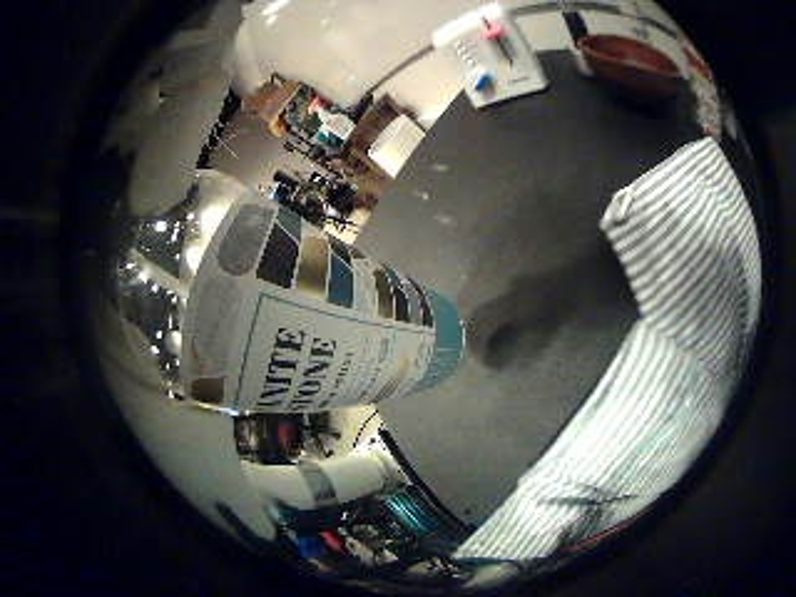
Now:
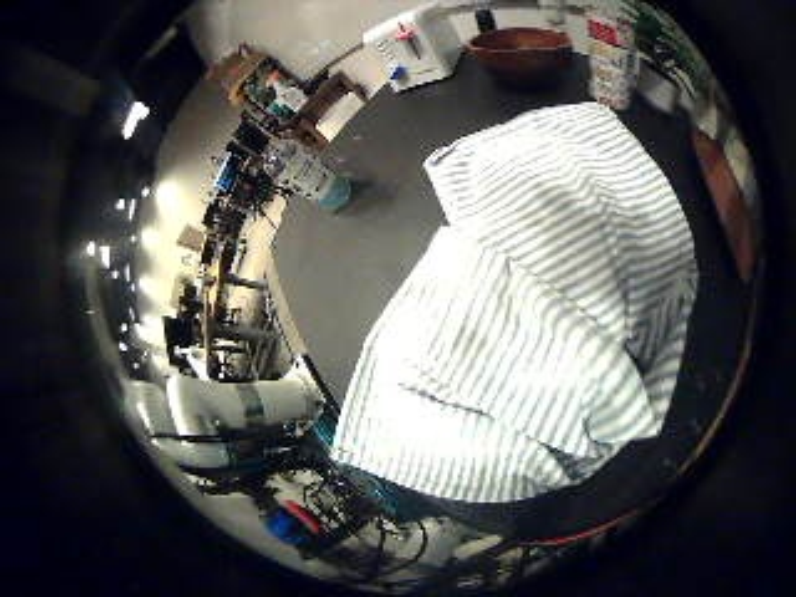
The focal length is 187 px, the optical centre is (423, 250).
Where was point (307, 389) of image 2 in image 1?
[386, 470]
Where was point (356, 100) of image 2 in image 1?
[410, 124]
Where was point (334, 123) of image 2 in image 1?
[393, 150]
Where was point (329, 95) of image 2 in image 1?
[378, 120]
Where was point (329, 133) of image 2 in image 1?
[388, 161]
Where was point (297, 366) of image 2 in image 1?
[371, 443]
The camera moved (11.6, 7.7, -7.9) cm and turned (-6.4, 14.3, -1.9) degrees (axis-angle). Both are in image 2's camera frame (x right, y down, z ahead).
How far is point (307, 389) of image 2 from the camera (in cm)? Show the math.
Same point in image 1: (386, 470)
Lens distortion: too large to triangulate
Depth ≈ 30.4 cm
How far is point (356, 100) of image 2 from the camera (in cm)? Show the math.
Same point in image 1: (410, 124)
Lens distortion: too large to triangulate
Depth ≈ 79.9 cm
